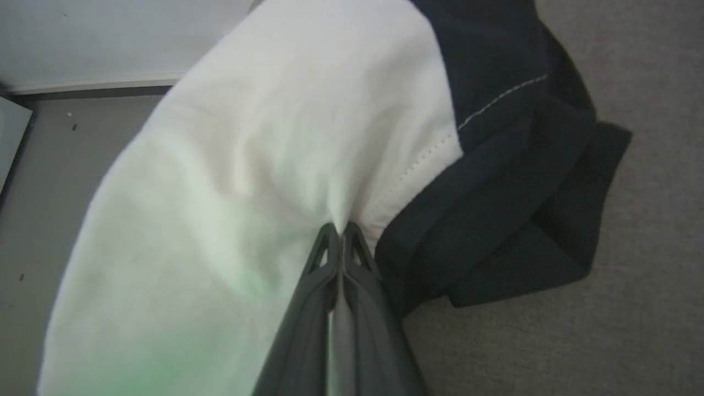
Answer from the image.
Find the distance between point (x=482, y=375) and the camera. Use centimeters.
11.3 cm
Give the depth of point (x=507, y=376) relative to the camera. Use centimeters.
11.1 cm
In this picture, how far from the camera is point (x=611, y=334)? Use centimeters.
10.4 cm
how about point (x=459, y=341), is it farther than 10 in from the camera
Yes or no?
No
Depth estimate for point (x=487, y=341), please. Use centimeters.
11.7 cm
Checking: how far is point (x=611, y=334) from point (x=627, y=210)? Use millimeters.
54 mm
